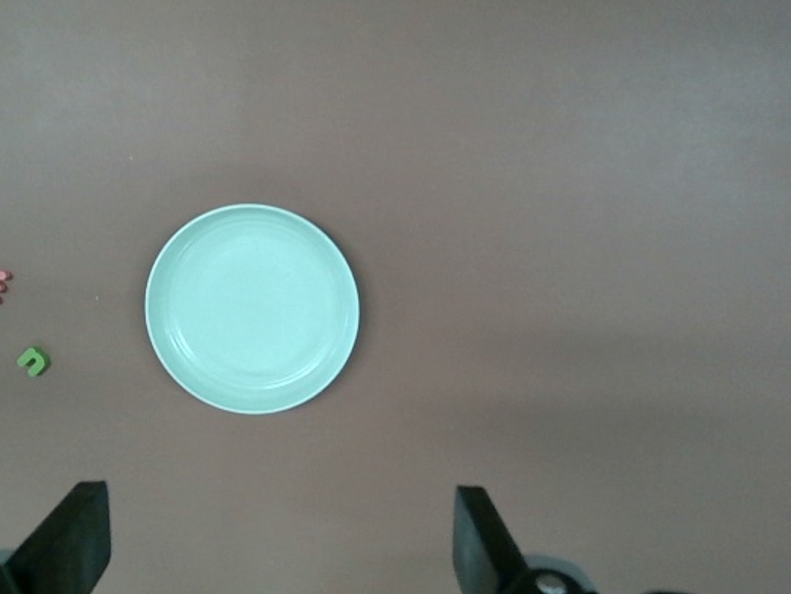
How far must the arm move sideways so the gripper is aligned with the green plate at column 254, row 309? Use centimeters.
left 5.3
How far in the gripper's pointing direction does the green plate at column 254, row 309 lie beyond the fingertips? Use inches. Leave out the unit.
15.7
